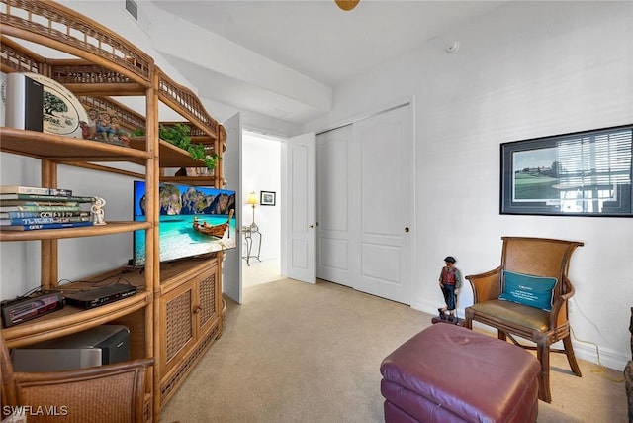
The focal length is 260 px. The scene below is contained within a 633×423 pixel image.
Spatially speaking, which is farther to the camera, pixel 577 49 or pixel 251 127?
pixel 251 127

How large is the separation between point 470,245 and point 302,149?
2.84 m

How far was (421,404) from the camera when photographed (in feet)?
3.92

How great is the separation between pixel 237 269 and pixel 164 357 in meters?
1.73

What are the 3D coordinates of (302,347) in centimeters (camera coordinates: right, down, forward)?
(-12, 118, 230)

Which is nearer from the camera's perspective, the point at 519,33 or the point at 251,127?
the point at 519,33

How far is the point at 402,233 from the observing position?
3.36m

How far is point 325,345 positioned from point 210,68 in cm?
303

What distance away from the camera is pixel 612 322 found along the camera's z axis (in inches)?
78.2

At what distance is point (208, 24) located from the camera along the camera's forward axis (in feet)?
8.94

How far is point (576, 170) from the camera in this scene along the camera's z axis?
2123mm

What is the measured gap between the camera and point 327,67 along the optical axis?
3.61 m

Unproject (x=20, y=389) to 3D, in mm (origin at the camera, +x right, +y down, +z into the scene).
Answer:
(-1016, 610, 905)

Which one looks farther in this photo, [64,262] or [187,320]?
[187,320]

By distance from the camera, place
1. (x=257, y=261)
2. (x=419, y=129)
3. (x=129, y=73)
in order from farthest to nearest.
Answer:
(x=257, y=261) → (x=419, y=129) → (x=129, y=73)

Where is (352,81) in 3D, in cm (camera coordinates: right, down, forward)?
(53, -191, 389)

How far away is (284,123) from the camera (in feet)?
15.1

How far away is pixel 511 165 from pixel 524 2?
1.45 meters

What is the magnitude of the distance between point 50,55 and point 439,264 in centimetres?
364

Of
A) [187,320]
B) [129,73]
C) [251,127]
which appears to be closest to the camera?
[129,73]

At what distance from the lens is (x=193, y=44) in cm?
272

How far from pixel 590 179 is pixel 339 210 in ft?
9.18

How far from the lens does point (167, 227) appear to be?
180 cm
